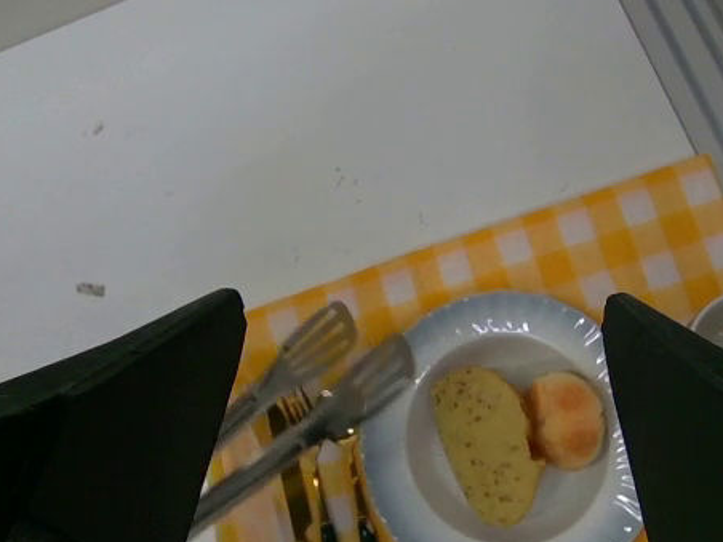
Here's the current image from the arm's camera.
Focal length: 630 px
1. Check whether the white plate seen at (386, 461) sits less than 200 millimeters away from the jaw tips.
no
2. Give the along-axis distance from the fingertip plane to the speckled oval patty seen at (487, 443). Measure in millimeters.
approximately 82 millimeters
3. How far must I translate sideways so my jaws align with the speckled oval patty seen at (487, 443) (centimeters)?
right 3.4 centimeters
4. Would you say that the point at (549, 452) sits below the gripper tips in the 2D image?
yes
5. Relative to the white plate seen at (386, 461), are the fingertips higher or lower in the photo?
higher
